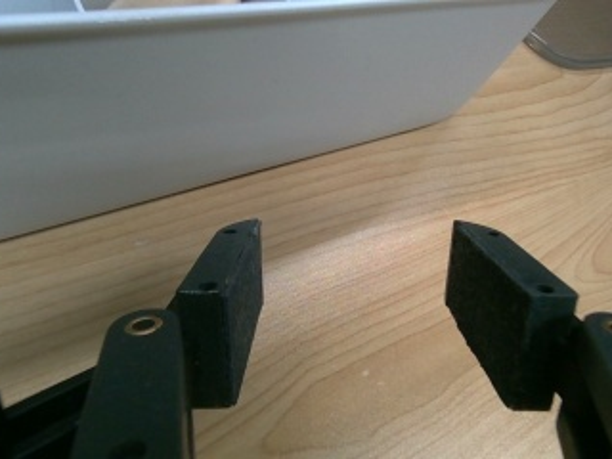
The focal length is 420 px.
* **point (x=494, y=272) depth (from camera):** 3.1 in
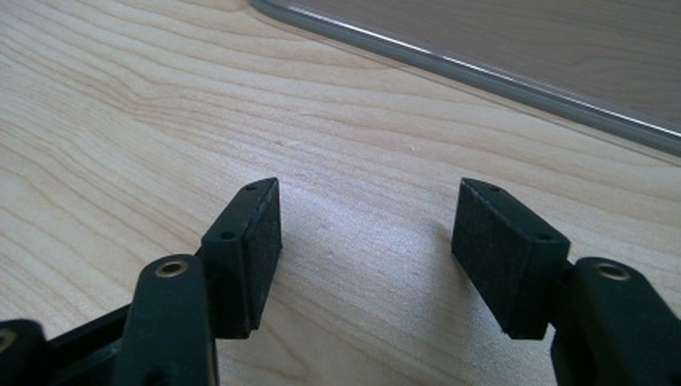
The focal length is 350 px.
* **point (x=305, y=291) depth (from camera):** 3.9 in
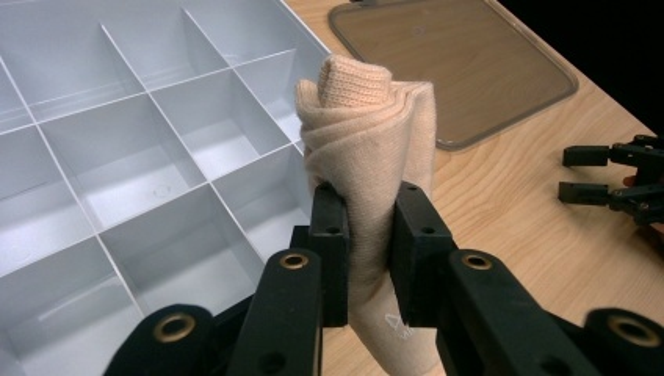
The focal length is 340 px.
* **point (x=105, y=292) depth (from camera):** 8.0 in
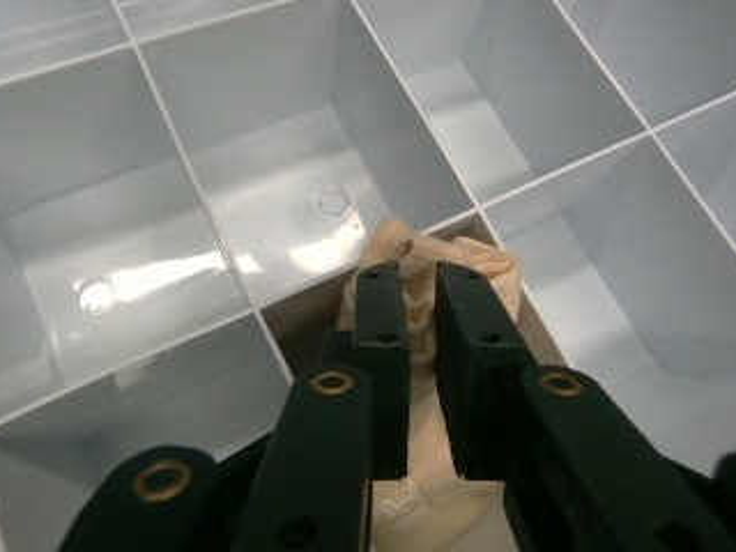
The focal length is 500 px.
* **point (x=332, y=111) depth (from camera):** 7.7 in
